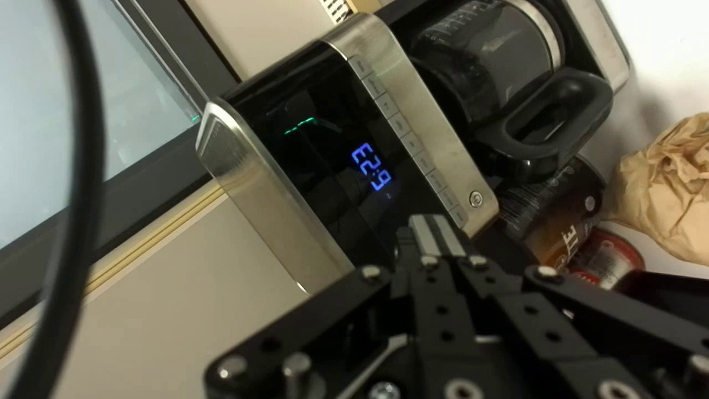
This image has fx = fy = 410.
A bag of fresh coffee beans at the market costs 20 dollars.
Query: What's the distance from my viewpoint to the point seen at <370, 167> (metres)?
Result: 0.281
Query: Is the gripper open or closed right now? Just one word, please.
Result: Closed
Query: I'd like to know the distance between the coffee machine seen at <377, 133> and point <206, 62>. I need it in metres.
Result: 0.442
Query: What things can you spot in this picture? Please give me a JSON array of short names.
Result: ["coffee machine", "glass carafe", "dark can", "red can", "crumpled brown paper", "black cable", "robot gripper"]
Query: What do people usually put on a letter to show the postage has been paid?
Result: A stamp
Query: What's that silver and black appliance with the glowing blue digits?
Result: A coffee machine
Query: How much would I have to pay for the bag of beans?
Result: 20 dollars
